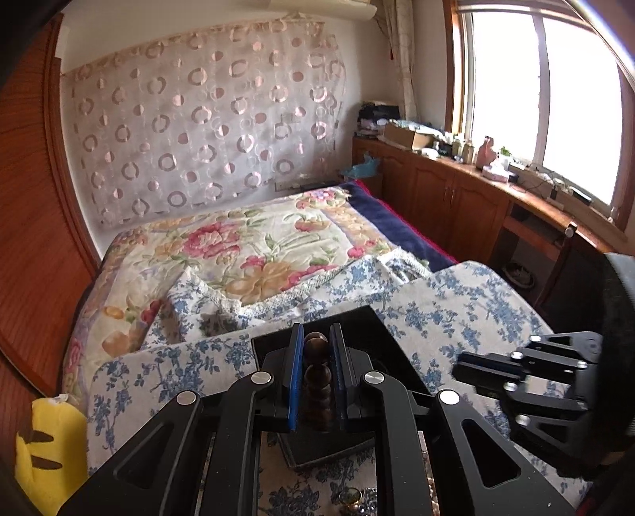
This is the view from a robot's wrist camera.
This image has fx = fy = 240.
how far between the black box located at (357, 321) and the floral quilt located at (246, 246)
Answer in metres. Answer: 0.814 m
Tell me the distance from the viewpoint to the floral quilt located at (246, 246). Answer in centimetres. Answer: 97.7 cm
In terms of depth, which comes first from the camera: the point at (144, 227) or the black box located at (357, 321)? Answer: The black box located at (357, 321)
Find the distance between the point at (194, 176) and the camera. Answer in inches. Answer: 65.4 in
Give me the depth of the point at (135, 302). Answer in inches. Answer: 26.8 in
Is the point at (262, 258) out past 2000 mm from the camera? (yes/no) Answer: No
